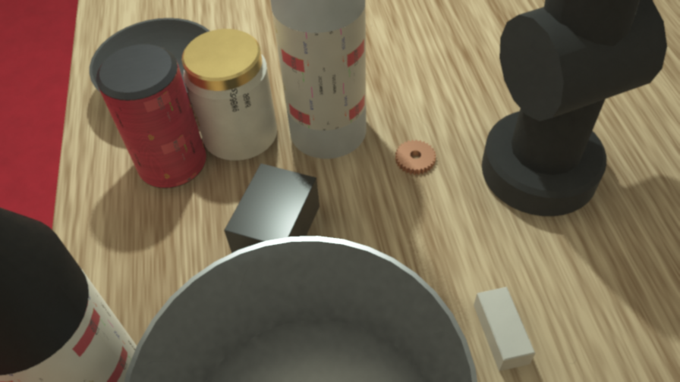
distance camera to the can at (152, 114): 0.510 metres
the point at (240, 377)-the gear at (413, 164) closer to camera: The point at (240, 377)
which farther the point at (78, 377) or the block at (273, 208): The block at (273, 208)
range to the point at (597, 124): 0.618 metres
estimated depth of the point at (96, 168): 0.608 metres
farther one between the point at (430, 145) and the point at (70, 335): The point at (430, 145)
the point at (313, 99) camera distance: 0.543 metres
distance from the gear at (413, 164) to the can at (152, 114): 0.237 metres
